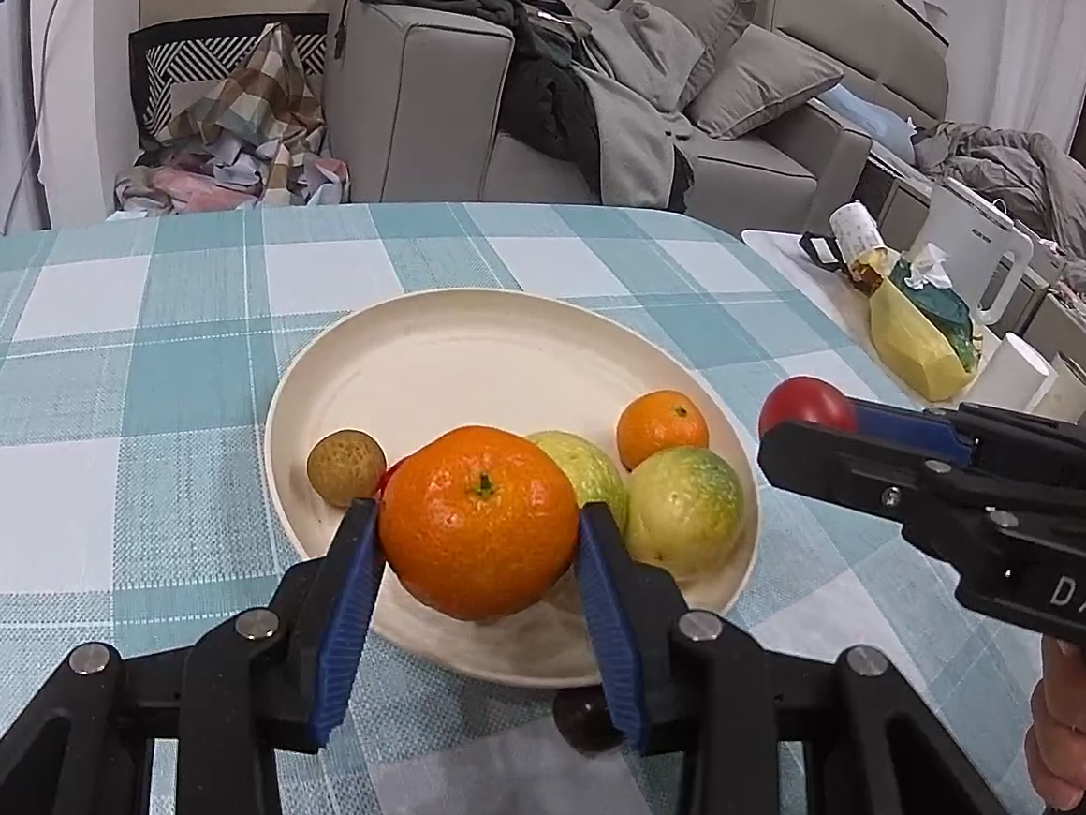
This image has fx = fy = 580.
[request] Which has the larger depth value, the cream plate or the yellow-green fruit seen at (345, 465)?
[reply] Given the cream plate and the yellow-green fruit seen at (345, 465), the farther one from the lens is the cream plate.
[request] Which is closer: the orange fruit seen at (476, 511), the large green fruit seen at (585, 465)?
[reply] Between the orange fruit seen at (476, 511) and the large green fruit seen at (585, 465), the one closer to the camera is the orange fruit.
[request] What would you say the width of the orange fruit seen at (476, 511) is?
[reply] Measured across, the orange fruit seen at (476, 511) comes to 4.2 centimeters.
[request] Tell me how far it is between the large green fruit seen at (585, 465) and the yellow-green fruit seen at (345, 465).
[reply] The 3D distance between the large green fruit seen at (585, 465) and the yellow-green fruit seen at (345, 465) comes to 9.4 centimeters.
